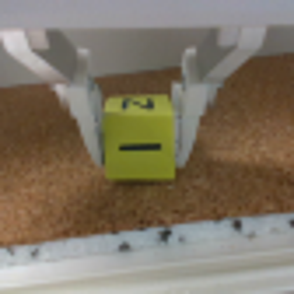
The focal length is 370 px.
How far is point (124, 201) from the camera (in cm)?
15.8
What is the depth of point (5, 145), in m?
0.236
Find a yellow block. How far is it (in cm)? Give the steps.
Location: (138, 131)
Edge pixels: (106, 136), (173, 136)
Size in pixels = 173 - 106 = 67 px
Real size: about 3.0 cm
Distance from the camera = focal length * real size / size in pixels = 370 * 3.0 / 67 = 16.6 cm
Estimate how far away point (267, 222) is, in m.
0.141
